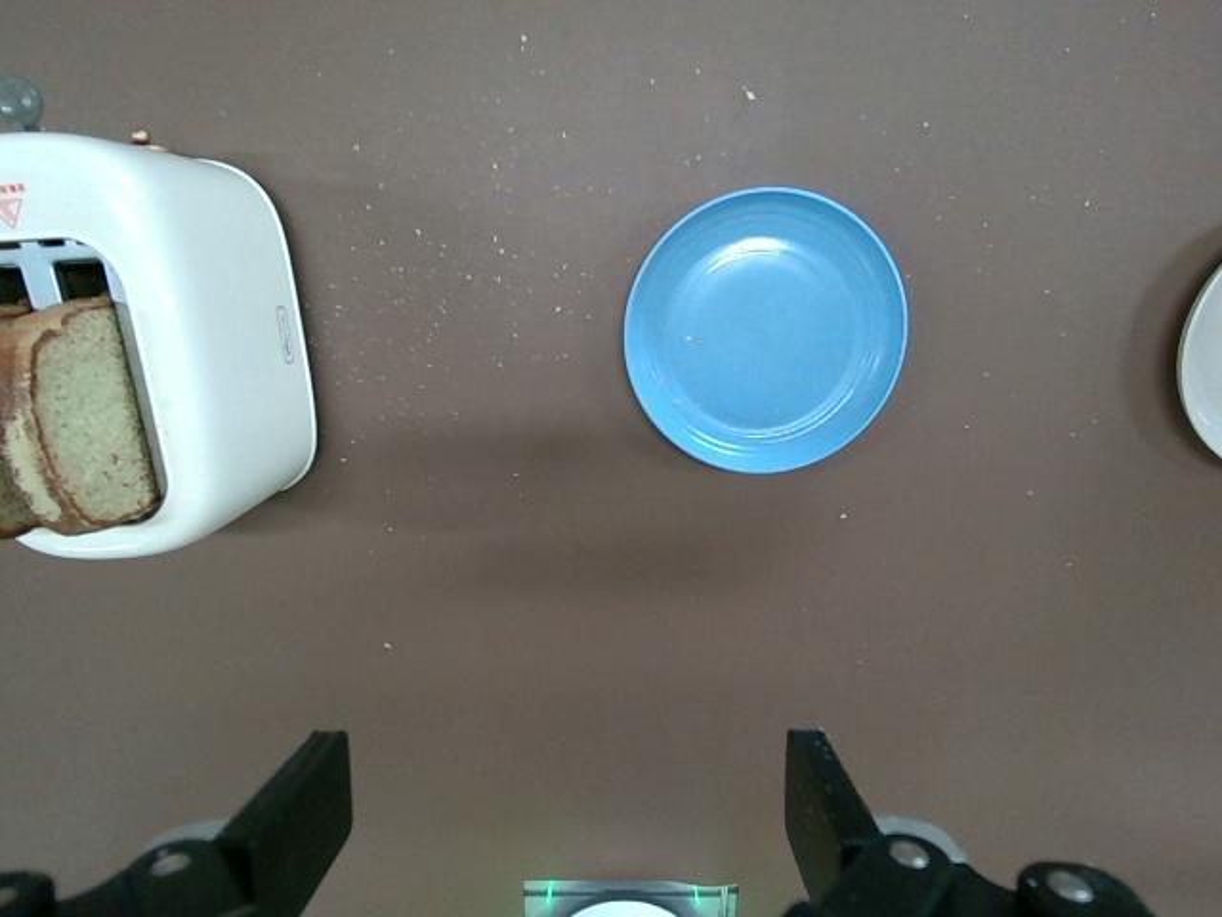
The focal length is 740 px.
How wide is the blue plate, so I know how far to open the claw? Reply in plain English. The true width of the blue plate is 197 mm.
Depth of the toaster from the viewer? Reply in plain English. The estimated depth of the toaster from the camera is 378 mm.
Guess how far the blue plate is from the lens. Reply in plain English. The image puts the blue plate at a depth of 529 mm.
